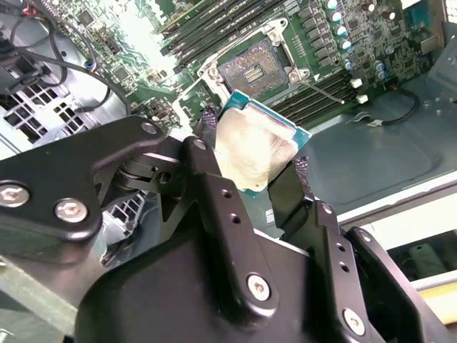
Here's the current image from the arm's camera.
Please tell me the depth of the cpu at x=258, y=143 as seen from the camera. Use cm.
Answer: 14.1 cm.
Of pixel x=193, y=138 and pixel x=312, y=71, which lies nearer to the camera?
Answer: Pixel x=193, y=138.
I'd like the distance from the camera to pixel x=117, y=70. Use cm.
Answer: 30.1 cm.
Of the two, pixel x=271, y=224 and pixel x=429, y=181, which one is farther back?
Answer: Pixel x=271, y=224.
What is the depth value of pixel x=268, y=321? Use cm.
Answer: 6.1 cm.
